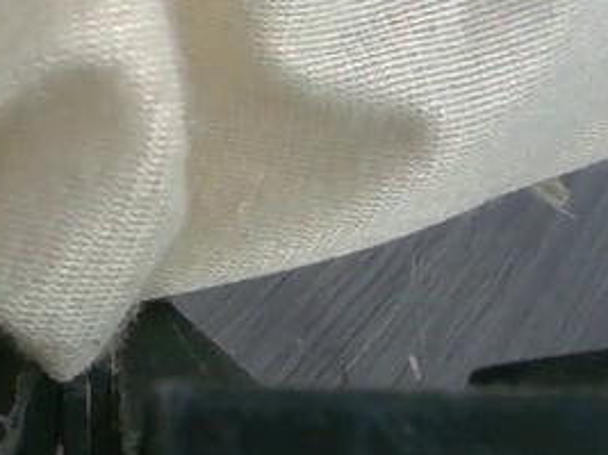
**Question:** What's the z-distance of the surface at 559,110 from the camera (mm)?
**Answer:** Approximately 109 mm.

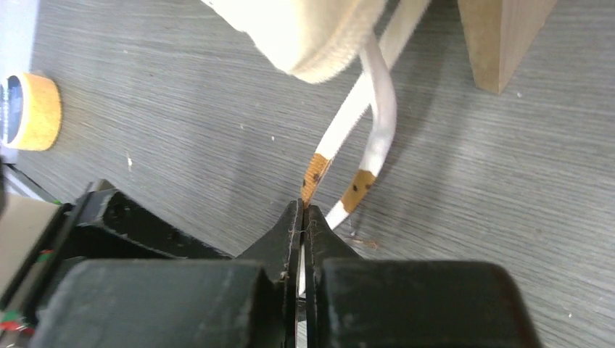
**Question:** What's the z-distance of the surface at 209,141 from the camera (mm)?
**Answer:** Approximately 279 mm.

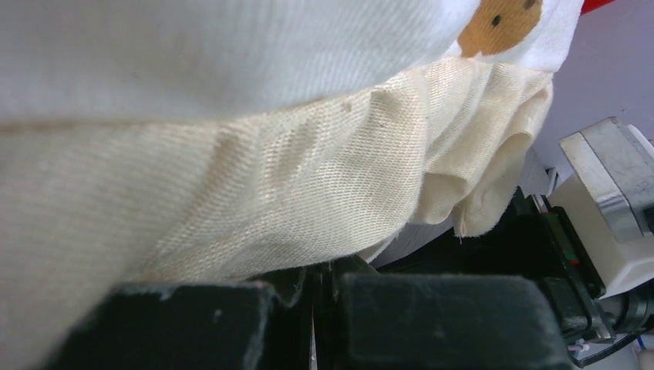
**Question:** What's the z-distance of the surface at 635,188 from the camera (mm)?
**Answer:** Approximately 123 mm.

